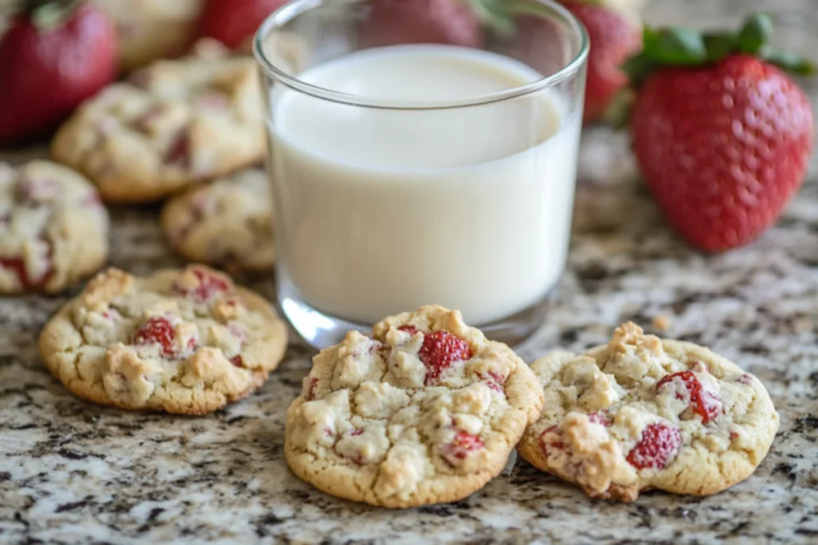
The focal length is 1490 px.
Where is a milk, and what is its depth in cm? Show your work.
Location: (422, 187)
Edge pixels: (273, 184), (573, 187)
Apparent span = sqrt((573 - 273)^2 + (187 - 184)^2) = 300 px
Real span: about 7.2 cm
Depth = focal length * real span / apparent span = 1490 * 7.2 / 300 = 35.8 cm
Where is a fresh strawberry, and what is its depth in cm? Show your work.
Location: (719, 131)
Edge pixels: (706, 34), (736, 246)
Apparent span = sqrt((736 - 706)^2 + (246 - 34)^2) = 214 px
Real span: about 5.9 cm
Depth = focal length * real span / apparent span = 1490 * 5.9 / 214 = 41.1 cm
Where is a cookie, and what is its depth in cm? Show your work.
Location: (409, 412)
Edge pixels: (283, 446), (534, 380)
Apparent span = sqrt((534 - 283)^2 + (446 - 380)^2) = 260 px
Real span: about 5.7 cm
Depth = focal length * real span / apparent span = 1490 * 5.7 / 260 = 32.7 cm
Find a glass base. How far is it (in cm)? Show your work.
Location: (338, 328)
Edge pixels: (279, 308), (542, 322)
Apparent span = sqrt((542 - 279)^2 + (322 - 308)^2) = 263 px
Real span: about 6.7 cm
Depth = focal length * real span / apparent span = 1490 * 6.7 / 263 = 38.0 cm
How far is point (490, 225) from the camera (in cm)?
35.6
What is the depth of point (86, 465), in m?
0.34
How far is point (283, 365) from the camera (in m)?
0.38
